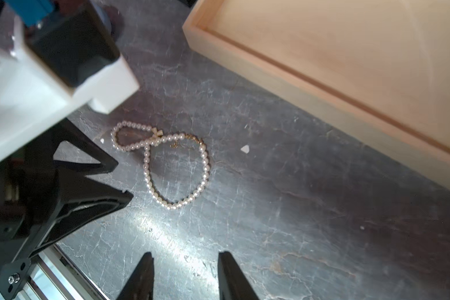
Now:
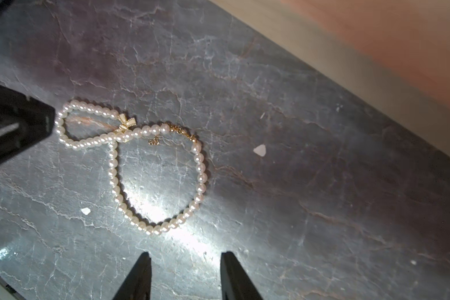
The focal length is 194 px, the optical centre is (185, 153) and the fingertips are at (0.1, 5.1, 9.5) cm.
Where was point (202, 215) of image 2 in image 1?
[206, 195]
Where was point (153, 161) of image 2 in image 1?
[173, 159]
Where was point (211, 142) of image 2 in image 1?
[212, 145]
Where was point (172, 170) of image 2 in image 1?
[186, 164]
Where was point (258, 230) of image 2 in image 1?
[246, 206]
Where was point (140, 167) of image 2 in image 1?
[165, 163]
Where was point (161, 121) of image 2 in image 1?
[179, 132]
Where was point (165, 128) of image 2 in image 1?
[181, 136]
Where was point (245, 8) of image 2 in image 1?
[230, 63]
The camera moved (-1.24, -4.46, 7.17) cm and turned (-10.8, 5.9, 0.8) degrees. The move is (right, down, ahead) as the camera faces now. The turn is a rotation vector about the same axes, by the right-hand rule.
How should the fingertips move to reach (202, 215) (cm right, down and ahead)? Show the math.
Match in image 1: (206, 195)
Lens distortion: small
Corrected for the turn = (206, 195) rotated by (10.8, -5.9, -0.8) degrees = (186, 157)
Parallax in y = 157 − 215 = -58 px
Pixels from centre = 157 − 153 = 4 px
Depth = (focal length × move down − pixels from centre × move ahead) / parallax = (194 × (-4.46) − 4 × 7.17) / (-58) = (-865.24 − 28.68) / (-58) = -893.92 / (-58) = 15.4 cm
Right of the camera ≈ 1.4 cm
Down from the camera ≈ 4.5 cm
From the fingertips = (right, down, depth) − fingertips = (1.4, 4.5, 15.4) − (0.1, 5.1, 9.5) = (1.3, -0.6, 5.9) cm
Is that point where the fingertips would close? no
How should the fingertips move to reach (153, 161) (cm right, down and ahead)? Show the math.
Match in image 1: (173, 159)
Lens distortion: small
Corrected for the turn = (173, 159) rotated by (10.8, -5.9, -0.8) degrees = (152, 122)
Parallax in y = 122 − 161 = -39 px
Pixels from centre = 122 − 153 = -31 px
Depth = (focal length × move down − pixels from centre × move ahead) / parallax = (194 × (-4.46) − (-31) × 7.17) / (-39) = (-865.24 − (-222.27)) / (-39) = -642.97 / (-39) = 16.5 cm
Right of the camera = (x − centre x) × depth / focal length = (153 − 185) × 16.5 / 194 = -2.7 cm
Down from the camera = (y − centre y) × depth / focal length = (161 − 153) × 16.5 / 194 = 0.7 cm
From the fingertips = (right, down, depth) − fingertips = (-2.7, 0.7, 16.5) − (0.1, 5.1, 9.5) = (-2.8, -4.4, 7.0) cm
Is that point where the fingertips would close? no
